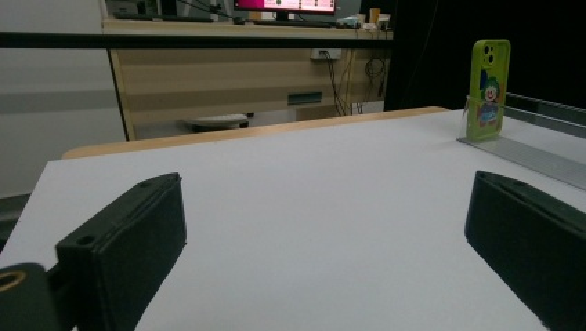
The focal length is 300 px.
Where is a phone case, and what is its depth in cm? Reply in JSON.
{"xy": [491, 50], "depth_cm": 44.1}
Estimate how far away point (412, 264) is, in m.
0.230
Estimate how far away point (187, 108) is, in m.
1.419
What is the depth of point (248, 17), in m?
1.802
